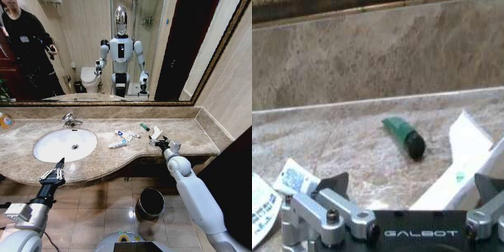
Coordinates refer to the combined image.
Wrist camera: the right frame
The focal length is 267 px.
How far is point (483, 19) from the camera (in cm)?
44.4
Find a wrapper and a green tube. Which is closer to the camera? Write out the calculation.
Wrapper: at (470, 155), depth ≈ 29.6 cm
Green tube: at (404, 136), depth ≈ 35.2 cm
Compare the depths: 29.6 < 35.2
Closer: wrapper
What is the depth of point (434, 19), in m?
0.45
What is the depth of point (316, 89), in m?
0.51
